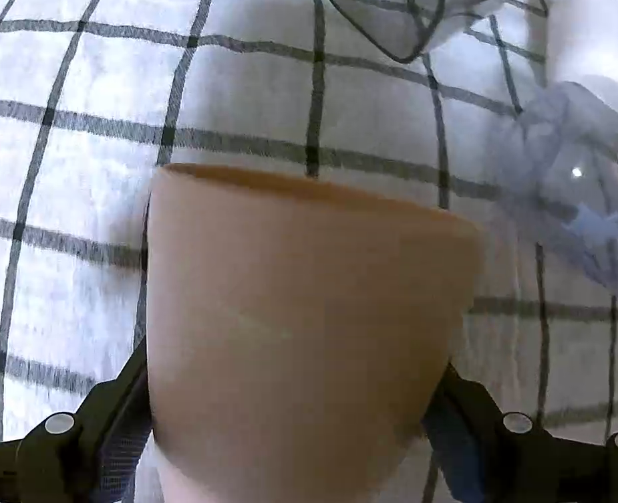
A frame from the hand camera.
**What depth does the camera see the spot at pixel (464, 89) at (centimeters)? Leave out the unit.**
19.0

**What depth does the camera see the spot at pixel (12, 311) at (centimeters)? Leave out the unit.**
13.2

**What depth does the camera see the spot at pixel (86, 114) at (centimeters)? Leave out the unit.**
15.3

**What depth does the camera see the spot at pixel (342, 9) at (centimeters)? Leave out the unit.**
18.8

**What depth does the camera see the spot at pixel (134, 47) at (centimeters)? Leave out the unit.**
16.4

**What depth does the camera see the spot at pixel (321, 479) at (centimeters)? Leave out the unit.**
8.1

